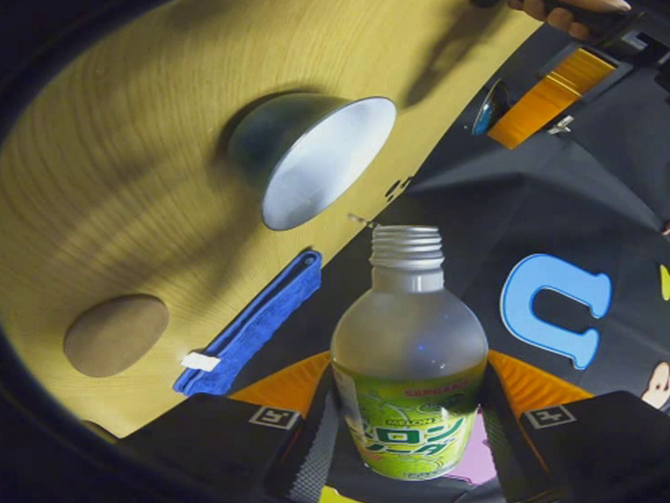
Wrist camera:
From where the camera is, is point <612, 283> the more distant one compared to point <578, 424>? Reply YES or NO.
YES.

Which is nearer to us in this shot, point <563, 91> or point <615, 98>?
Point <563, 91>.

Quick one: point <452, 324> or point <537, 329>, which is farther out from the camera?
Point <537, 329>.

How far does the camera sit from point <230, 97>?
Roughly 13.2 centimeters.

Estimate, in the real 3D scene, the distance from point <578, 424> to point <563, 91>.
Roughly 20.6 centimeters.

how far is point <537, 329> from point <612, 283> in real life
Roughly 27.4 centimeters.

